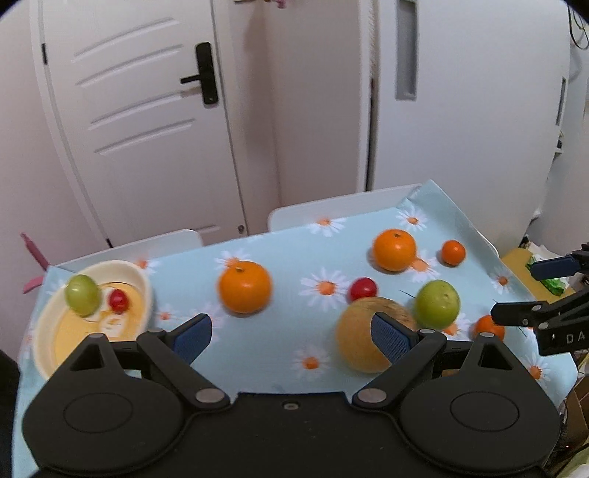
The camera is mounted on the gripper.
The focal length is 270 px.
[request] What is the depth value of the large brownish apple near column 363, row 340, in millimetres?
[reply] The depth is 207 mm.
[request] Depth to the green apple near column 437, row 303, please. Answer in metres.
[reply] Roughly 0.242 m from the viewpoint.
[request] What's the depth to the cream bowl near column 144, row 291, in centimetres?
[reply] Around 30.8 cm.
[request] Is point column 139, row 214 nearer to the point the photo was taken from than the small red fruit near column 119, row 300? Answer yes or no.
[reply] No.
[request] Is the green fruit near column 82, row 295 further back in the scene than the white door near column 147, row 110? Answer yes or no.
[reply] No.
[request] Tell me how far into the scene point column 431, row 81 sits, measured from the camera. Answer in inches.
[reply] About 14.8 in from the camera.
